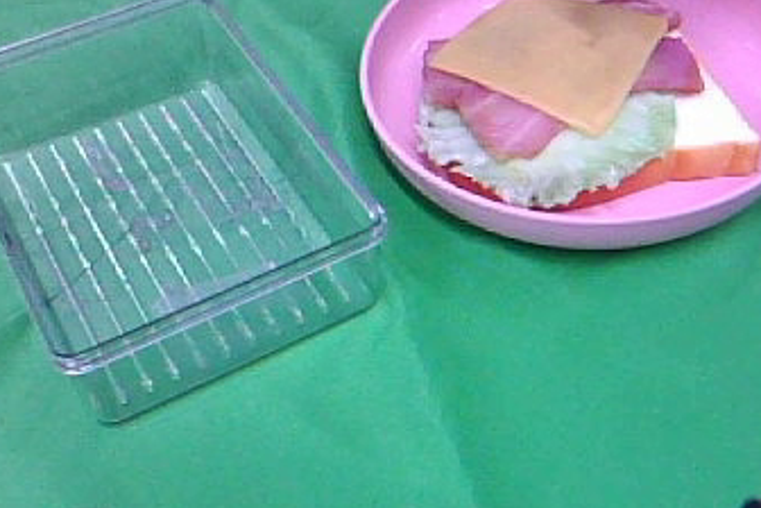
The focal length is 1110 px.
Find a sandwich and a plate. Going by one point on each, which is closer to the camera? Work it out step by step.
Sandwich: at (562, 100), depth ~ 47.7 cm
Plate: at (748, 35), depth ~ 54.3 cm
Depths: 47.7 < 54.3
Answer: sandwich
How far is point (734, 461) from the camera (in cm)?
40.9
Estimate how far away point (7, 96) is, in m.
0.518
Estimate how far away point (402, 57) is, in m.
0.543
